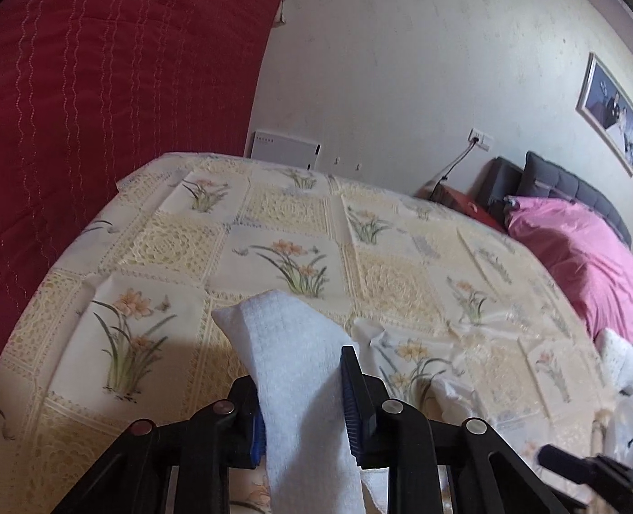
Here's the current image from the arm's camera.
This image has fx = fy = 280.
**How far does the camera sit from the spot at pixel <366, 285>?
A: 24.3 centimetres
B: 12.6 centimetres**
A

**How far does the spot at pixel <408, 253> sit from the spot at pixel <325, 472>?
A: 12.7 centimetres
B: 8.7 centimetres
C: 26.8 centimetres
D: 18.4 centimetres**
C

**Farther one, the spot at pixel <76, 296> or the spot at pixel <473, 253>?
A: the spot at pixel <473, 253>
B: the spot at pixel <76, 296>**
A

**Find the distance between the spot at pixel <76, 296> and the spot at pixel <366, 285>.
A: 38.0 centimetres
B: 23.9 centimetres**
B

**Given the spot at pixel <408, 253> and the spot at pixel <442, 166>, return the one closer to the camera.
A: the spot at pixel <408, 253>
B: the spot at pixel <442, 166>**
A

